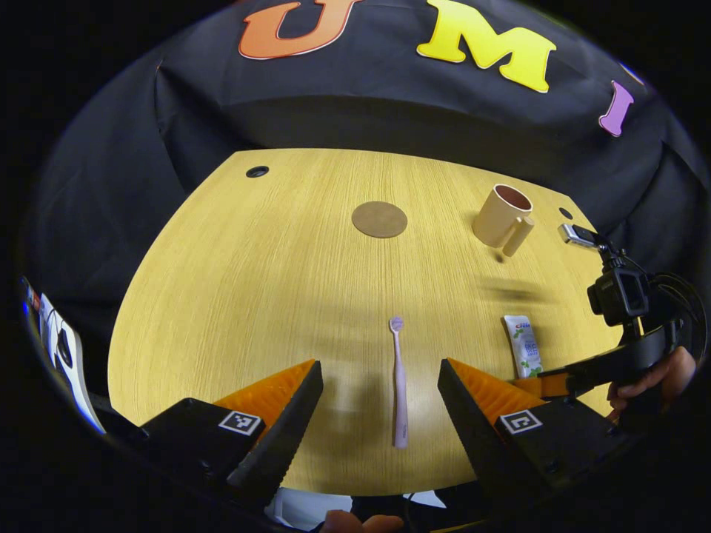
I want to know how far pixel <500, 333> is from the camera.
Pixel <500, 333> sits about 26.2 centimetres away.
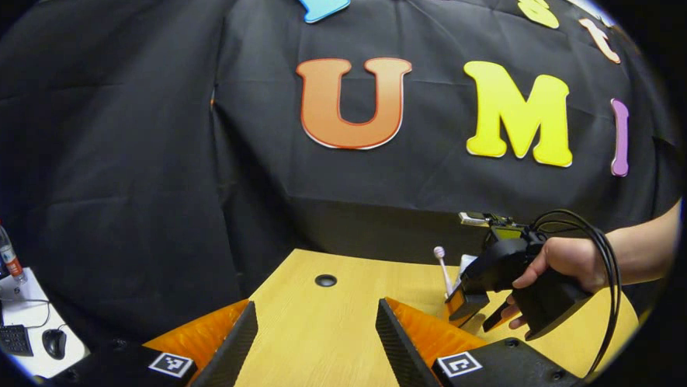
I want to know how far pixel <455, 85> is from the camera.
Pixel <455, 85> sits about 56.0 centimetres away.
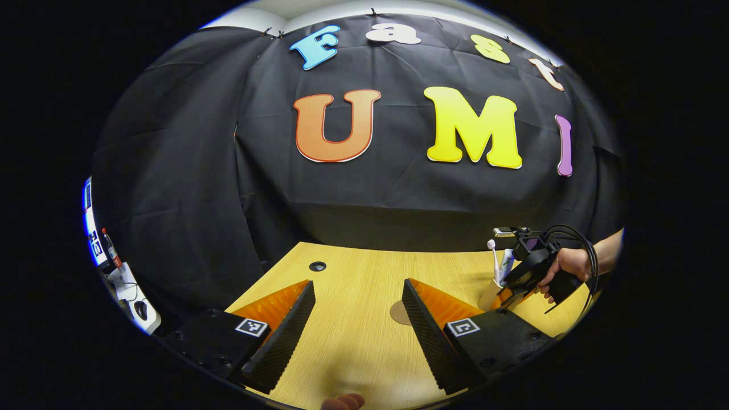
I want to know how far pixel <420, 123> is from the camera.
Pixel <420, 123> sits about 50.0 centimetres away.
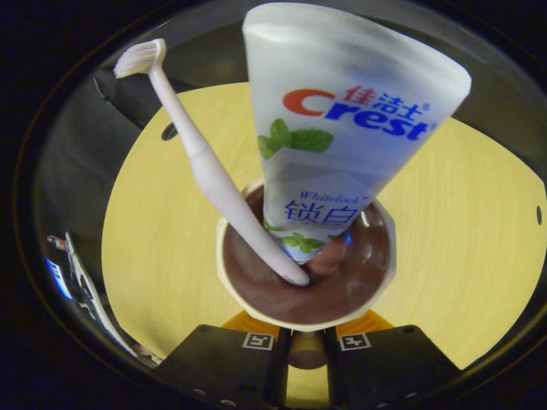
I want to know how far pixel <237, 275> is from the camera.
Pixel <237, 275> sits about 8.1 centimetres away.
